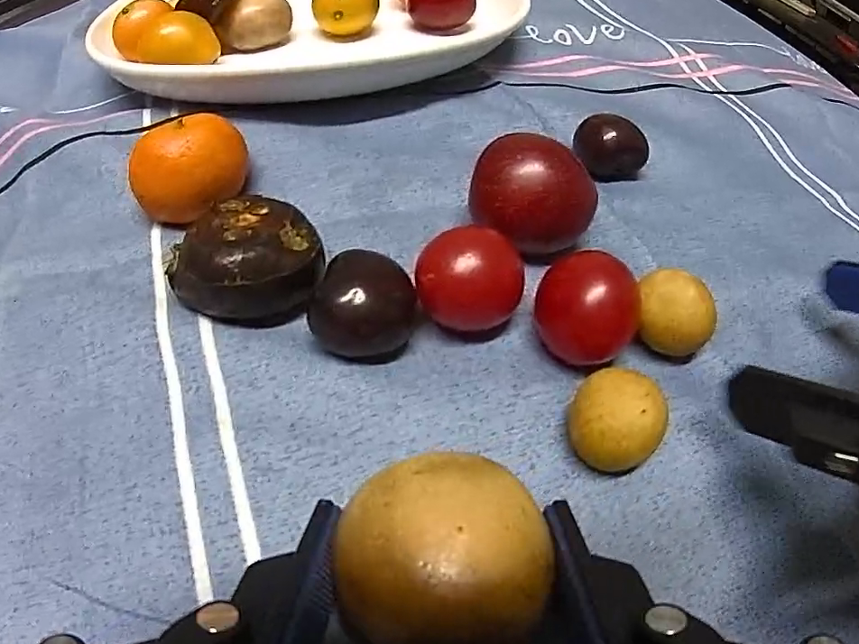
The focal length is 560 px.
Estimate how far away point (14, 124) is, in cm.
19.9
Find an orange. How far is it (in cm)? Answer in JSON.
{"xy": [191, 163], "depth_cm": 16.3}
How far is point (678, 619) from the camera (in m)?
0.072
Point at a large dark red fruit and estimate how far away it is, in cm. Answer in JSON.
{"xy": [531, 188], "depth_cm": 15.8}
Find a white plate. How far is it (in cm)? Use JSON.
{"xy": [316, 66], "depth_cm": 18.7}
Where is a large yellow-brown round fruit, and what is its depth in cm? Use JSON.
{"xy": [441, 547], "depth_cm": 9.5}
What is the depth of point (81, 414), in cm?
13.4
